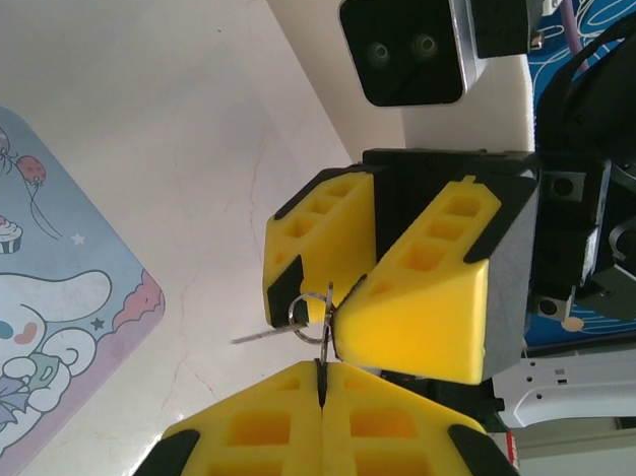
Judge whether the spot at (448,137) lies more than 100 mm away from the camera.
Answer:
Yes.
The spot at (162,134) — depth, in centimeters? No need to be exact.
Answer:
Roughly 35 cm from the viewpoint.
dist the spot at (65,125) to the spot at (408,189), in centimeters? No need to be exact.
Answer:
Best guess: 25 cm.
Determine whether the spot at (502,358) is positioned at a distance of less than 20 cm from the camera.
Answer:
Yes.
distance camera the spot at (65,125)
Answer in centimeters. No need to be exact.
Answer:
Depth: 28 cm.
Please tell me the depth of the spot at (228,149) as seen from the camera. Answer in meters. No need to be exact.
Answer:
That's 0.41 m.
